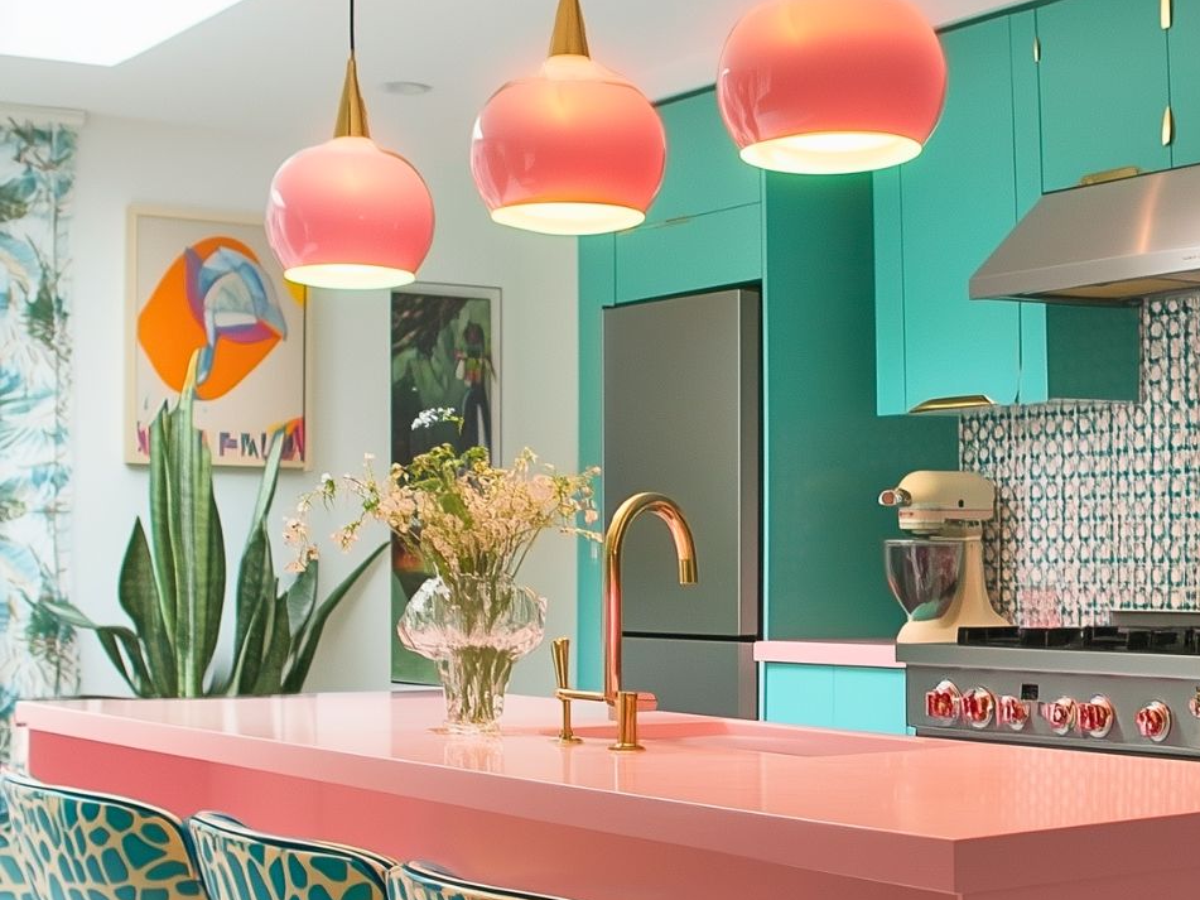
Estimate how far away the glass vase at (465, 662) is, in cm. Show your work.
Opposite edges: (471, 581), (471, 732)
Real span ≈ 22.5 cm
Span in pixels = 732 − 581 = 151 px
Focal length ≈ 2000 px
Distance from the camera = focal length × real span / span in pixels = 2000 × 22.5 / 151 = 298.0 cm
